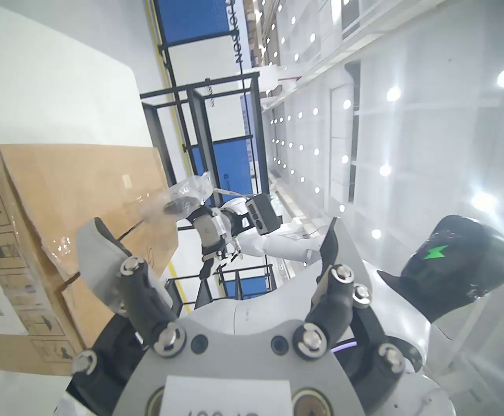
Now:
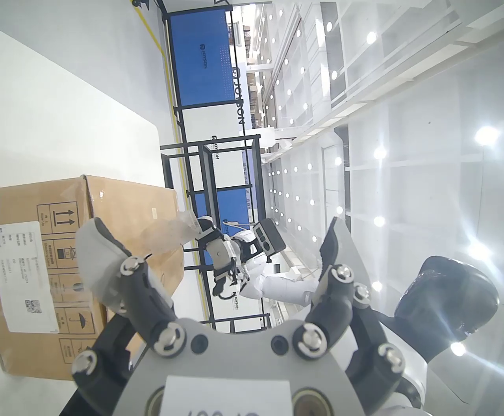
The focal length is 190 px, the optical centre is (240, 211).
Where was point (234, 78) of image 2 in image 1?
[228, 5]
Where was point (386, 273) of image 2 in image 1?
[387, 223]
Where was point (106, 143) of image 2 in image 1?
[66, 95]
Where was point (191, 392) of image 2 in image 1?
on the gripper
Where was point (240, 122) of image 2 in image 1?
[237, 60]
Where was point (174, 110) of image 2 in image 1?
[159, 49]
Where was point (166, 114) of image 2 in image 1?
[150, 54]
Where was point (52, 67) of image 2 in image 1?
out of view
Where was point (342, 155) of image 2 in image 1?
[352, 96]
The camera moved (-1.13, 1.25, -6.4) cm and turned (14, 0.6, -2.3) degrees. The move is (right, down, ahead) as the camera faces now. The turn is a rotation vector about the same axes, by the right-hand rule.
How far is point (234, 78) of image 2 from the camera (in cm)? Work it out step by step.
Same point in image 1: (228, 5)
Lens distortion: too large to triangulate
Depth: about 299.2 cm
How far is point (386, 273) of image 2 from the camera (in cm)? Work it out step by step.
Same point in image 1: (387, 223)
Lens distortion: too large to triangulate
Depth: about 387.2 cm
